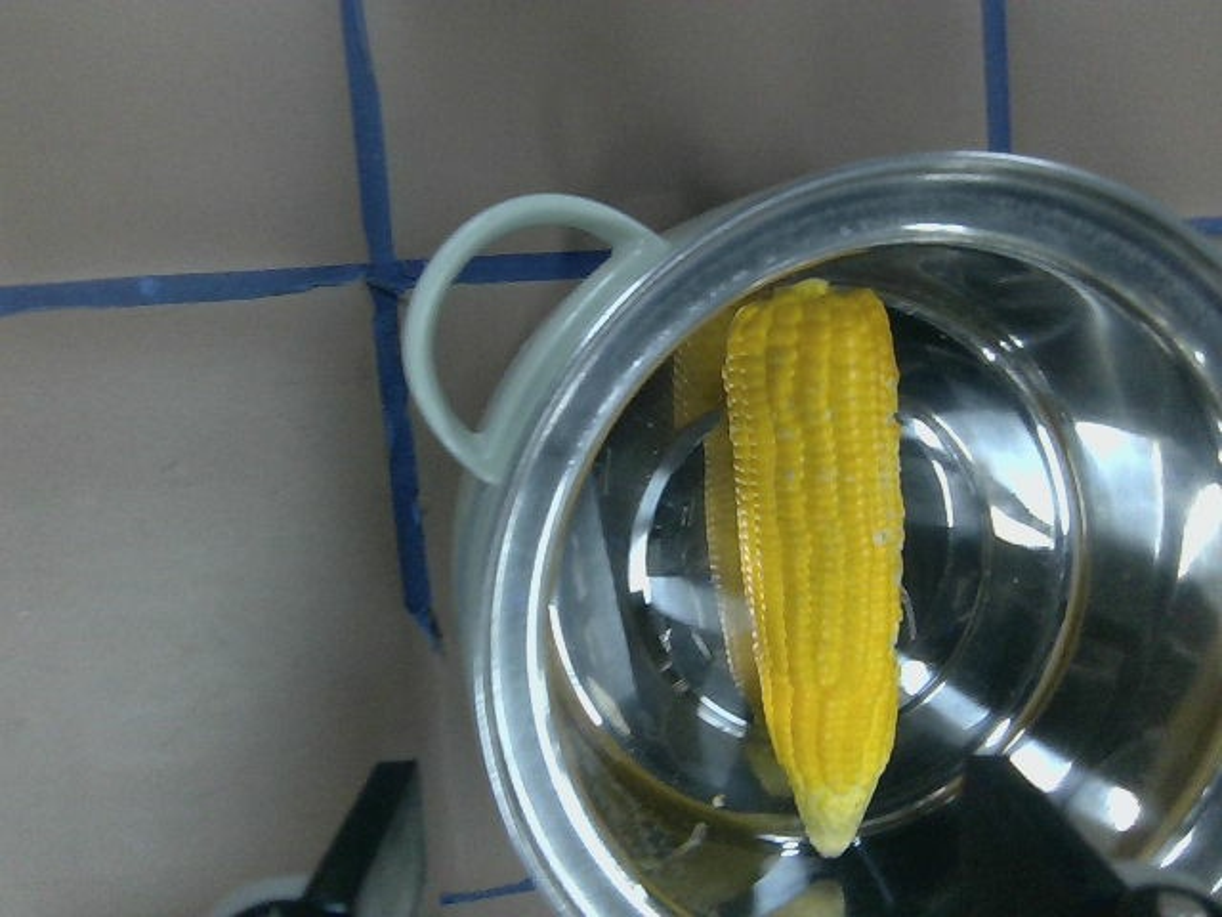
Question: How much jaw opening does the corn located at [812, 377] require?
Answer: 43 mm

